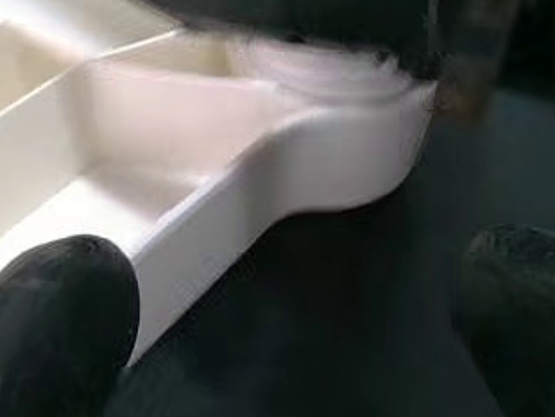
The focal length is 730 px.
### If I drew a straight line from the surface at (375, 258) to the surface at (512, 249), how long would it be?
0.084 m.

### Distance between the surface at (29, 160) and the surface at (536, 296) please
0.113 m.

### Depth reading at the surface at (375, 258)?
0.173 m.

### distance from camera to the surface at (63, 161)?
0.164 m.

